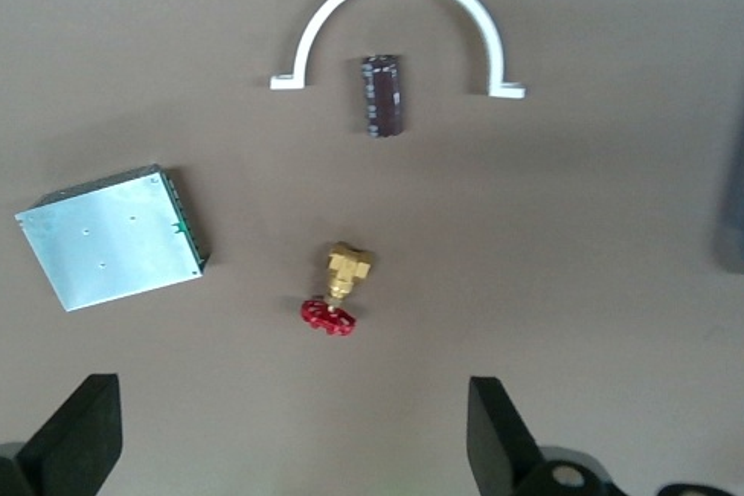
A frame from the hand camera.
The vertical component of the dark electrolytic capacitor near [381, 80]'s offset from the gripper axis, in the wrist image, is 0.117m up.
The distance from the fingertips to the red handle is 0.361m.
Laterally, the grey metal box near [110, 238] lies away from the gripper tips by 0.174m to the left.
